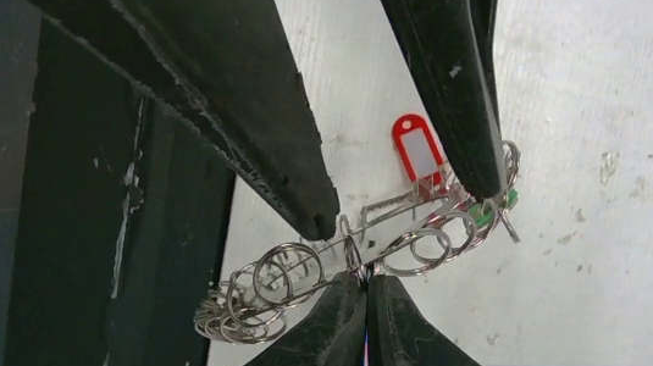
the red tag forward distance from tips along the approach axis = 16.3cm
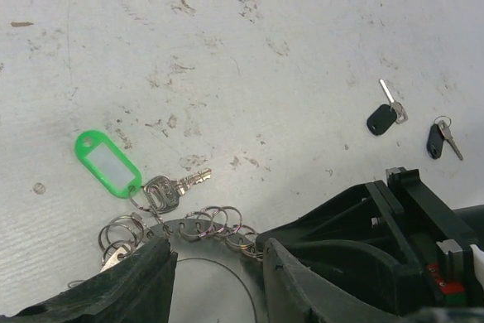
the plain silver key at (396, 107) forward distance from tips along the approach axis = 24.4cm
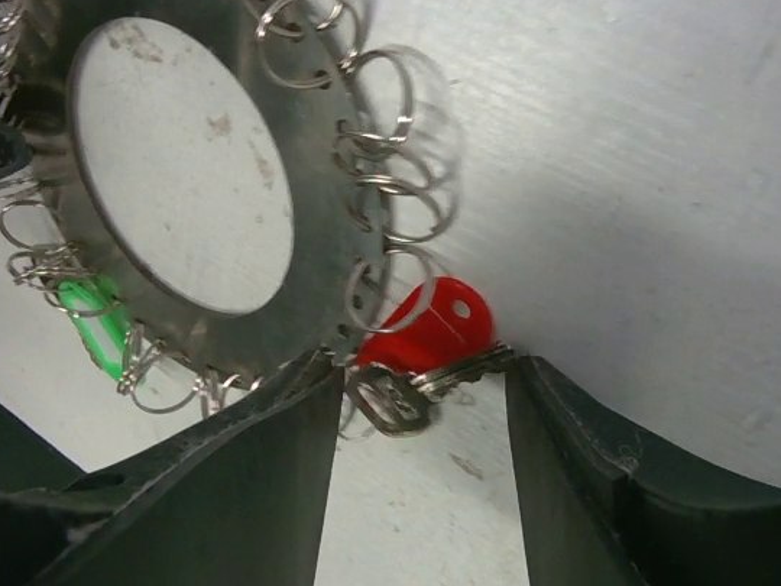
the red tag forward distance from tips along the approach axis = 0.9cm
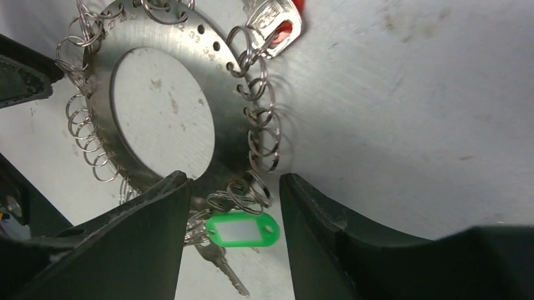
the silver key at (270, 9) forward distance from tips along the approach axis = 4.0cm
